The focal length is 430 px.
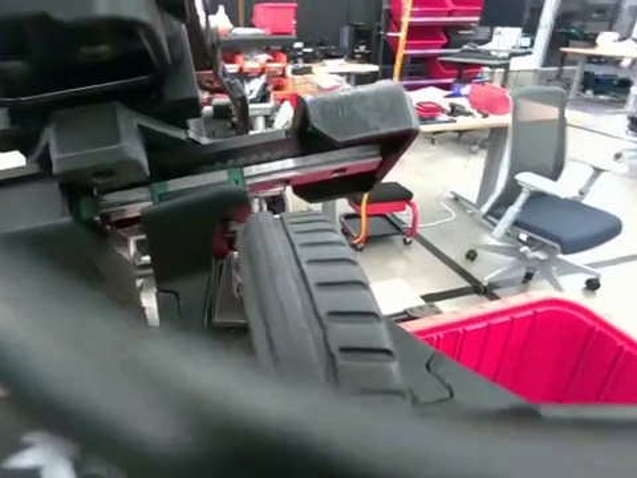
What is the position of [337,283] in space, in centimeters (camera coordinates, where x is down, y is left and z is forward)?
(0.7, -0.3, 7.1)

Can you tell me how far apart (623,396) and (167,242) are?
0.526 meters

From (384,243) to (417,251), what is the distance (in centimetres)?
19.8

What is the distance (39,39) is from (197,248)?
6.3 cm

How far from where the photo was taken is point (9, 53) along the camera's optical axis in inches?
3.26

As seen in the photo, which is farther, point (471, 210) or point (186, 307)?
point (471, 210)

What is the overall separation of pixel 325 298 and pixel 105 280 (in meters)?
0.076

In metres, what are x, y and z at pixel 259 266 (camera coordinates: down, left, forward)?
(0.005, 0.010, 0.073)

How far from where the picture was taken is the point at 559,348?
0.506 metres

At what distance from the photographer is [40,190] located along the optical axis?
0.359 ft

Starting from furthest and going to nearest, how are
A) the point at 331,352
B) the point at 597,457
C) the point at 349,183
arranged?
the point at 349,183, the point at 331,352, the point at 597,457

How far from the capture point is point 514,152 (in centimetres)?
219.8

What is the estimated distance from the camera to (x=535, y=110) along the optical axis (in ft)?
7.514

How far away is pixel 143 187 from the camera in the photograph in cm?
12.1

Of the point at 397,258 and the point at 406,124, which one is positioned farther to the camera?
the point at 397,258

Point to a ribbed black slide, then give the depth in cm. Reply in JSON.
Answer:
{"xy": [308, 312], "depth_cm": 6.6}

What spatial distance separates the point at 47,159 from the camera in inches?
4.28

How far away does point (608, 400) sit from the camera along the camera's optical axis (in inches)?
19.13
